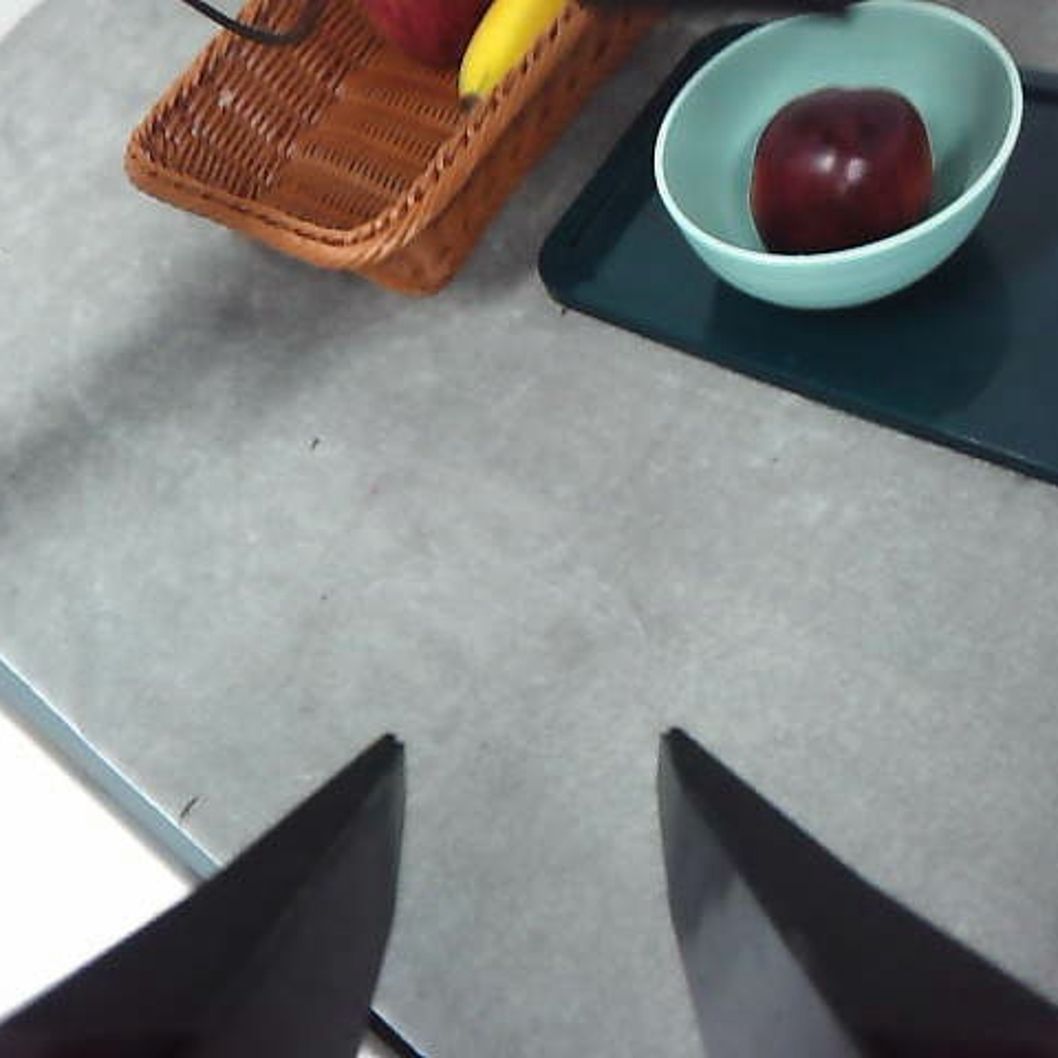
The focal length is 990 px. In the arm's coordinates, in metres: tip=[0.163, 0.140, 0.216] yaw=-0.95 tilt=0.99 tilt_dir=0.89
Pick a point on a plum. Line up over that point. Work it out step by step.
Plum: at (840, 173)
Going straight down, the gripper lands at: (785, 983)
Gap right in the image ≈ 0.059 m
Gap up in the image ≈ 0.234 m
Image right, in the arm's axes = (cos(yaw), sin(yaw)) = (cos(-0.95), sin(-0.95)) = (0.582, -0.813)
Image up, in the arm's axes = (-sin(yaw), cos(yaw)) = (0.813, 0.582)
Move = gap right × image right + gap up × image up = 0.059 × (0.582, -0.813) + 0.234 × (0.813, 0.582) = (0.225, 0.088) m
Goal = tip + move = (0.163, 0.140) + (0.225, 0.088) = (0.388, 0.228) m
Distance to move = √(0.225² + 0.088²) = 0.242 m
Lined up before the move (within 0.02 m)? 0.242 ≥ 0.02, so no
